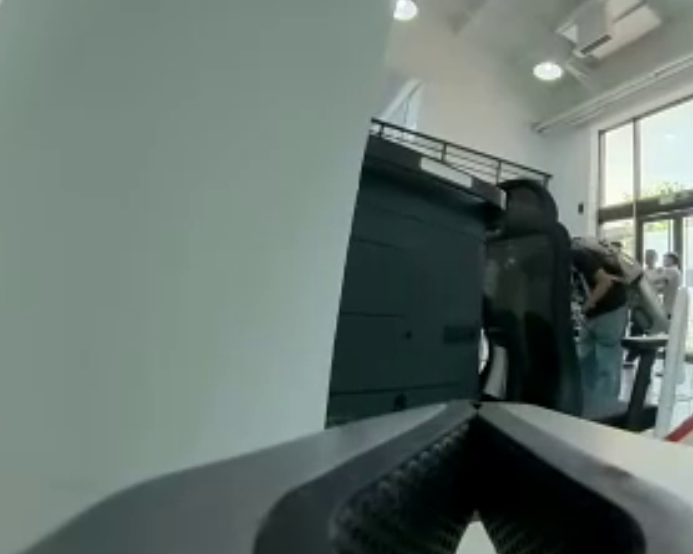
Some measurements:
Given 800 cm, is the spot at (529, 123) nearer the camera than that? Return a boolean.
True
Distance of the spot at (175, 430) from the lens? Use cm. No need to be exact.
17 cm.
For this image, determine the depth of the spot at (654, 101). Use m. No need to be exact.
3.98 m.
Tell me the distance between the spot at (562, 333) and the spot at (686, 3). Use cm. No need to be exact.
574 cm.
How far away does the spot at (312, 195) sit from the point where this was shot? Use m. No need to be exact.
0.18 m.
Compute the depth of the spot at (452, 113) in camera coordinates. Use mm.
5602 mm.
